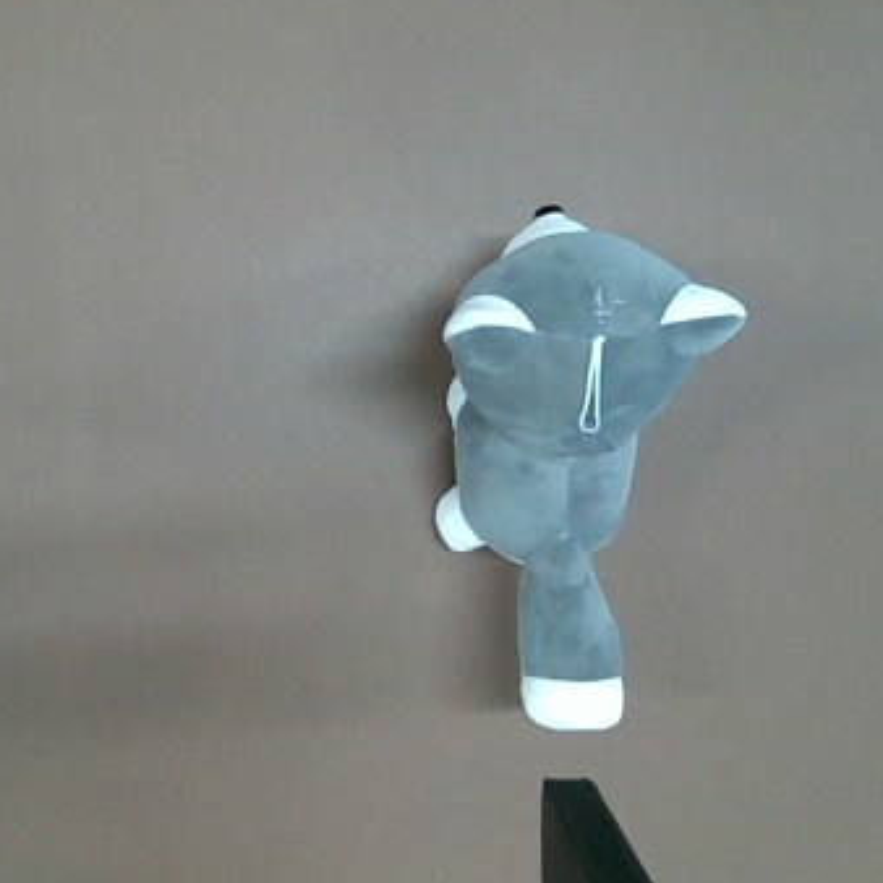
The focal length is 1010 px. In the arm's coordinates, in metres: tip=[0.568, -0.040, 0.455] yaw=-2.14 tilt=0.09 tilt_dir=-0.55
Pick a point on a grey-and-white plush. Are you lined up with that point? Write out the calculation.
Grey-and-white plush: pixel (576, 333)
Where the gripper would land: (289, 506)
Error right in the image ≈ 0.136 m
Error up in the image ≈ 0.093 m
Image right, in the arm's axes = (cos(yaw), sin(yaw)) = (cos(-2.14), sin(-2.14)) = (-0.539, -0.842)
Image up, in the arm's axes = (-sin(yaw), cos(yaw)) = (0.842, -0.539)
Move = error right · image right + error up · image up = 0.136 · (-0.539, -0.842) + 0.093 · (0.842, -0.539) = (0.005, -0.165) m
Target = tip + move = (0.568, -0.040) + (0.005, -0.165) = (0.573, -0.205) m
Distance to move = √(0.005² + (-0.165)²) = 0.165 m
Lined up (within 0.02 m)? 0.165 ≥ 0.02, so no
